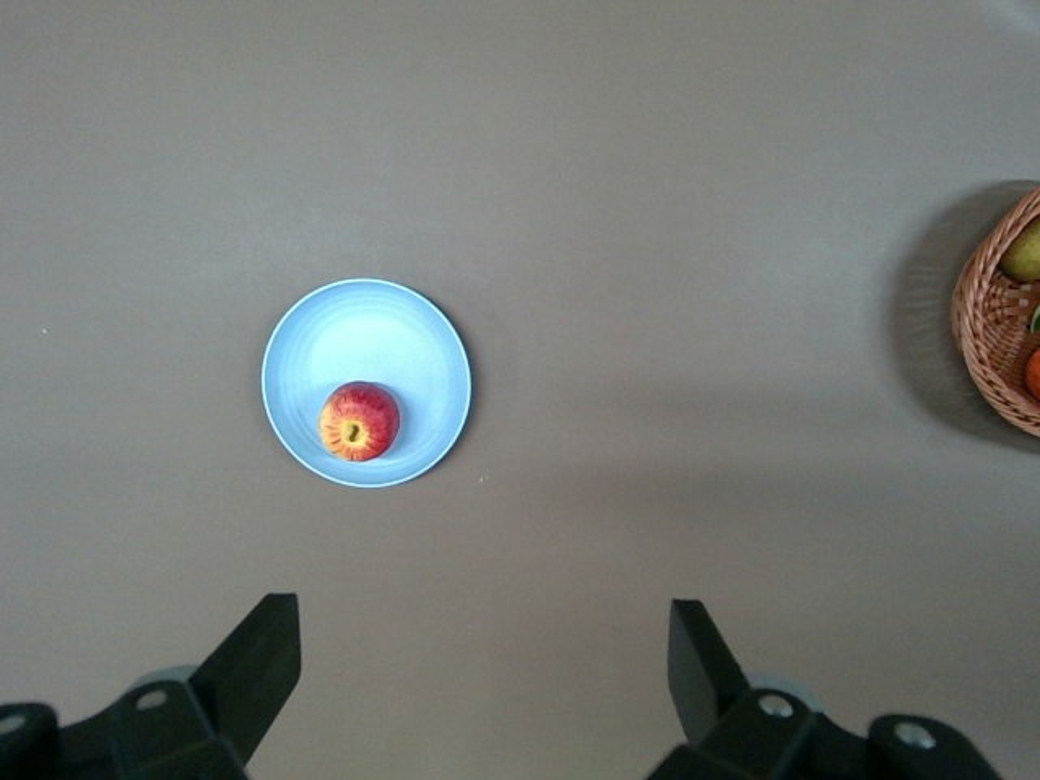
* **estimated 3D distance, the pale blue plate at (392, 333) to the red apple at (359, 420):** 9.5 cm
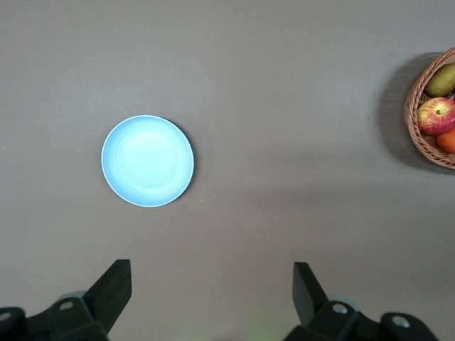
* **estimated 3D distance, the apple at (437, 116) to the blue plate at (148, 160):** 59.3 cm
